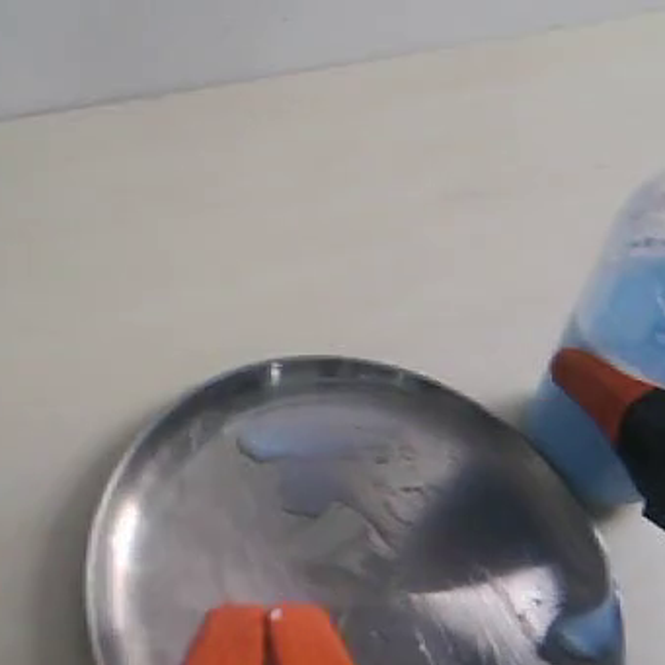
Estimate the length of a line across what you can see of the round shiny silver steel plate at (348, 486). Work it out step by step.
True span: about 25.6 cm
Edges: (103, 499), (622, 656)
Span in pixels = sqrt((622 - 103)^2 + (656 - 499)^2) = 542 px
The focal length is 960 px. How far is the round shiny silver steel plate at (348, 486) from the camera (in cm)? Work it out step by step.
Distance from the camera = focal length * true span / span in pixels = 960 * 25.6 / 542 = 45.3 cm
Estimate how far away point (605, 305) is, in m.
0.42
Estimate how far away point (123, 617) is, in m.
0.42
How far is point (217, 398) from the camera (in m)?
0.50
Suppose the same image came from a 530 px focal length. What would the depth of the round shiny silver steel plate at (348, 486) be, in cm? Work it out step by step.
Distance from the camera = focal length * true span / span in pixels = 530 * 25.6 / 542 = 25.0 cm
